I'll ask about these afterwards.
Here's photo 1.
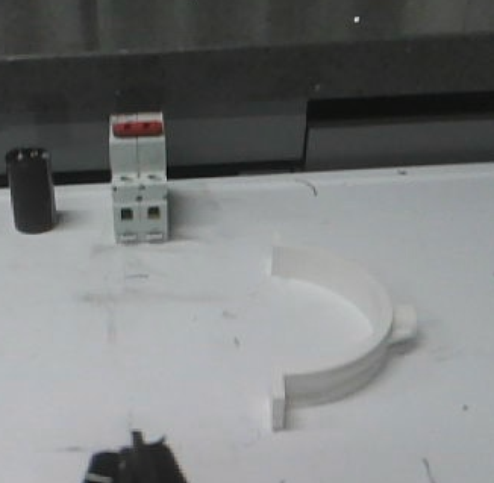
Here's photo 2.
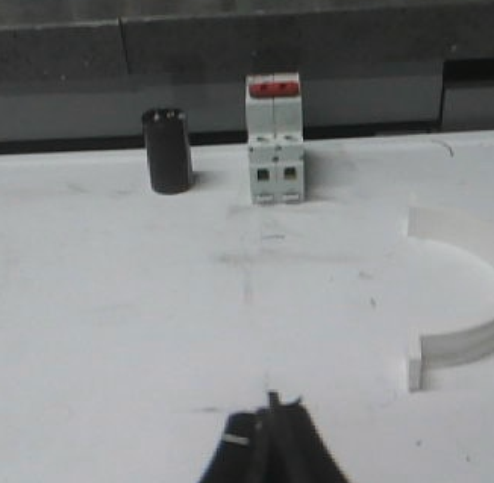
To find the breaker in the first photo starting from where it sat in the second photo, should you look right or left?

left

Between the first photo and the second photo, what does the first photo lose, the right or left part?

left

